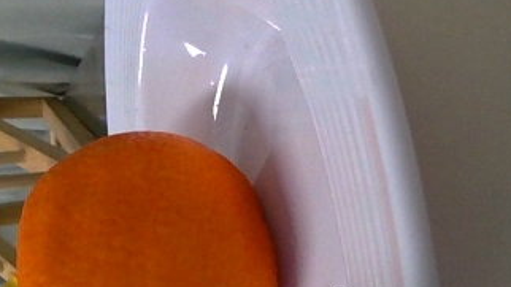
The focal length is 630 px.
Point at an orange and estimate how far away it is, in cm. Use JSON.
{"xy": [149, 275], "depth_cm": 14.1}
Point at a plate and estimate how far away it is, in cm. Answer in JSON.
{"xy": [245, 43], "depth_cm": 17.1}
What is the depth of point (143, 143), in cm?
15.7
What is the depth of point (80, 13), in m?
0.376
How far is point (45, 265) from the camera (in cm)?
14.0
